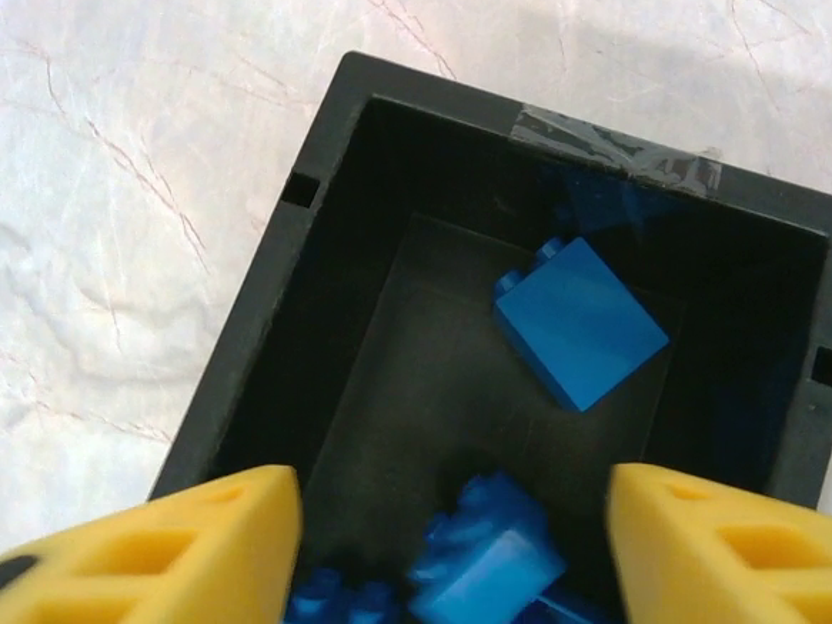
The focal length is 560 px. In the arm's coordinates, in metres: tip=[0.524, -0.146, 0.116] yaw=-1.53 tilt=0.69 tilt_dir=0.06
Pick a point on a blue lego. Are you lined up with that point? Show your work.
Blue lego: at (578, 327)
Spot straight below the gripper: (457, 459)
Gap right in the image: about 0.035 m
Gap up in the image: about 0.037 m
Image right, in the arm's axes = (cos(yaw), sin(yaw)) = (cos(-1.53), sin(-1.53)) = (0.041, -0.999)
Image up, in the arm's axes = (-sin(yaw), cos(yaw)) = (0.999, 0.041)
Move = gap right * image right + gap up * image up = 0.035 * (0.041, -0.999) + 0.037 * (0.999, 0.041) = (0.038, -0.033) m
Target = tip + move = (0.524, -0.146) + (0.038, -0.033) = (0.562, -0.179) m
Distance to move = sqrt(0.038^2 + (-0.033)^2) = 0.050 m
Lined up (within 0.02 m)? 0.050 >= 0.02, so no
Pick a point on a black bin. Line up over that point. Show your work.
Black bin: at (363, 370)
Spot straight below the gripper: (457, 459)
Gap right in the image: about -0.030 m
Gap up in the image: about 0.028 m
Image right, in the arm's axes = (cos(yaw), sin(yaw)) = (cos(-1.53), sin(-1.53)) = (0.041, -0.999)
Image up, in the arm's axes = (-sin(yaw), cos(yaw)) = (0.999, 0.041)
Move = gap right * image right + gap up * image up = -0.030 * (0.041, -0.999) + 0.028 * (0.999, 0.041) = (0.027, 0.031) m
Target = tip + move = (0.524, -0.146) + (0.027, 0.031) = (0.551, -0.115) m
Distance to move = sqrt(0.027^2 + 0.031^2) = 0.041 m
Lined up to begin with (within 0.02 m)? 0.041 >= 0.02, so no
